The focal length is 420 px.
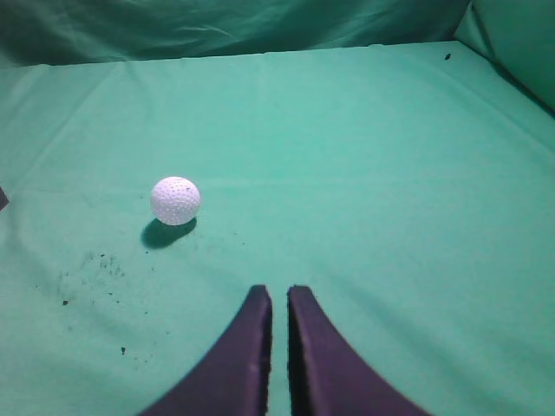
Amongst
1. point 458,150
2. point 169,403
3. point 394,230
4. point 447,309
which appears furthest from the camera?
point 458,150

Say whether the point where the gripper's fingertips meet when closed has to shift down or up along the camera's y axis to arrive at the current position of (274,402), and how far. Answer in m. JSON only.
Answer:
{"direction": "down", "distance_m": 0.089}

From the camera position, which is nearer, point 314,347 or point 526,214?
point 314,347

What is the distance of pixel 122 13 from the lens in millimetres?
710

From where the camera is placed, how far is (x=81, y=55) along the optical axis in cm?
76.1

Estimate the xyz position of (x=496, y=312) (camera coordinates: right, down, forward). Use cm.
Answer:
(13.6, 7.5, 26.9)

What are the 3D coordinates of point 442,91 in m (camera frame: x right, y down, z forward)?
(0.198, -0.123, 0.519)

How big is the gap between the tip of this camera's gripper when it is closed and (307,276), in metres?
0.188

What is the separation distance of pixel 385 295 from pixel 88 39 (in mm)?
693

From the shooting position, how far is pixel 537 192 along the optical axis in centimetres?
35.6

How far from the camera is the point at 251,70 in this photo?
2.068ft

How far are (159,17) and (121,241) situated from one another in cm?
49.2

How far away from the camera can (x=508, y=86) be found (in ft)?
1.683

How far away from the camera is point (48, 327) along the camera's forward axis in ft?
0.938

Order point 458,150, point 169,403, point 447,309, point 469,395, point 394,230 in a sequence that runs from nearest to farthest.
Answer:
point 169,403 < point 469,395 < point 447,309 < point 394,230 < point 458,150

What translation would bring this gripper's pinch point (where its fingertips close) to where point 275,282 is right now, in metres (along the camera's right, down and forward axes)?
(-0.002, 0.039, 0.181)

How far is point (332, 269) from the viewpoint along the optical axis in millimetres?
308

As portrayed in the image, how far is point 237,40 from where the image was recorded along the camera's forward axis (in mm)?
721

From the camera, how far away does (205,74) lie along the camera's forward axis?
63.4 centimetres

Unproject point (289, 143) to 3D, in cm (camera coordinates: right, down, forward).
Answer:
(1.0, -5.2, 45.4)

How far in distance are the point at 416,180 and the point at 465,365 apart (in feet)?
0.584

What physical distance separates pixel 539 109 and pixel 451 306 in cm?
30.1

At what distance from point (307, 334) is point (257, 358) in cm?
1.3

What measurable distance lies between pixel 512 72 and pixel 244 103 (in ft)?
1.077

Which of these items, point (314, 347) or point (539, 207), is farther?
point (539, 207)

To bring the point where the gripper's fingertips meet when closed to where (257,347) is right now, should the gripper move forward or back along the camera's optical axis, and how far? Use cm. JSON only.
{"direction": "back", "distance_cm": 3.8}
